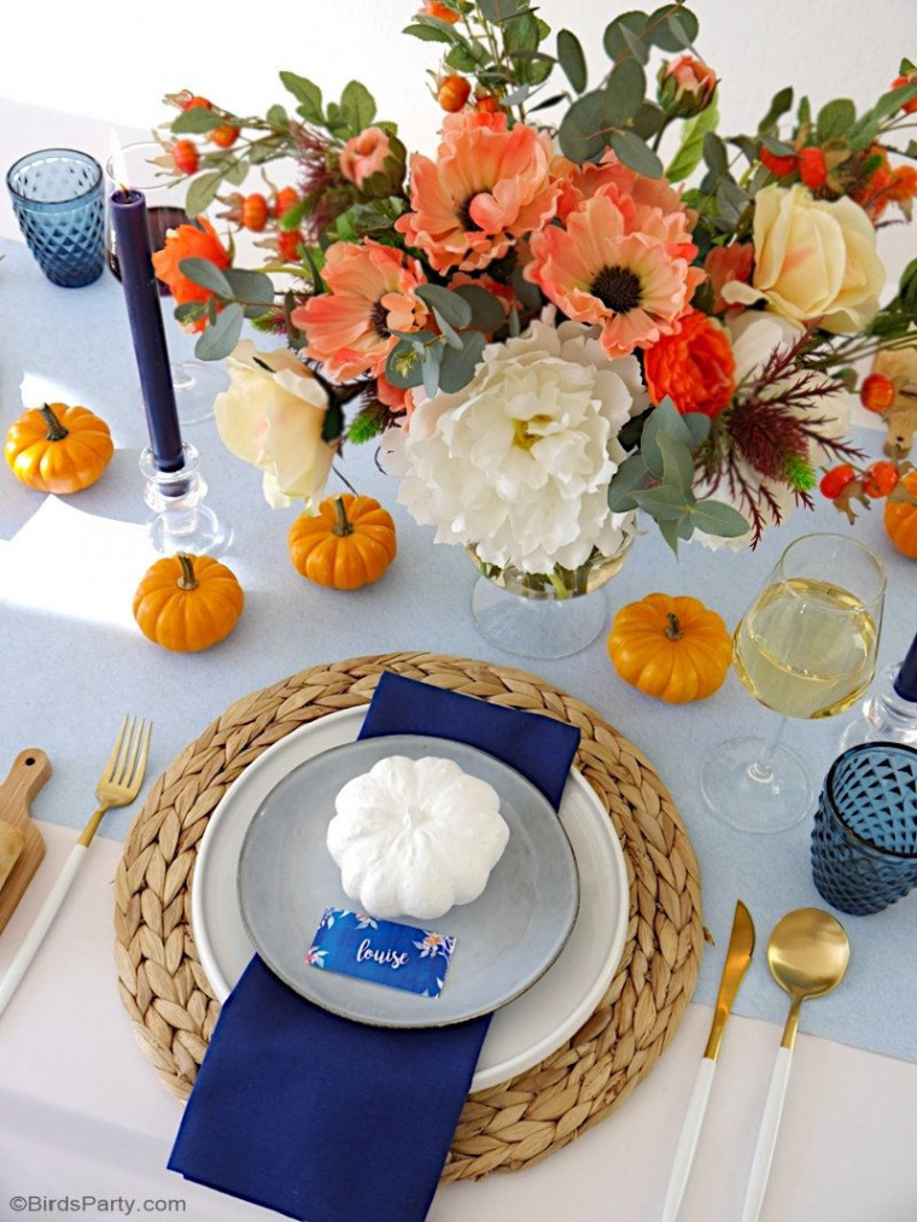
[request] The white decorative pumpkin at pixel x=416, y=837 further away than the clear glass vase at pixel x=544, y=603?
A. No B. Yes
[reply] A.
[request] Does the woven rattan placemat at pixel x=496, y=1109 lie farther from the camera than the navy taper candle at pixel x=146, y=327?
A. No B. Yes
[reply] A.
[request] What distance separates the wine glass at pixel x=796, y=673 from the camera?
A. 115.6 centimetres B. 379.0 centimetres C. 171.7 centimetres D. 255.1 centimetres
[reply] A.
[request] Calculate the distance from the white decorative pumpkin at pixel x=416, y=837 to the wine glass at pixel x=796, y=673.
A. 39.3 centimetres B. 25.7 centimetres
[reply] B.
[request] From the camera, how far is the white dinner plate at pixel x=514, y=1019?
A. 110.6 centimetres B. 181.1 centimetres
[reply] A.
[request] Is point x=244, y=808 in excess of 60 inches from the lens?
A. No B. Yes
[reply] A.
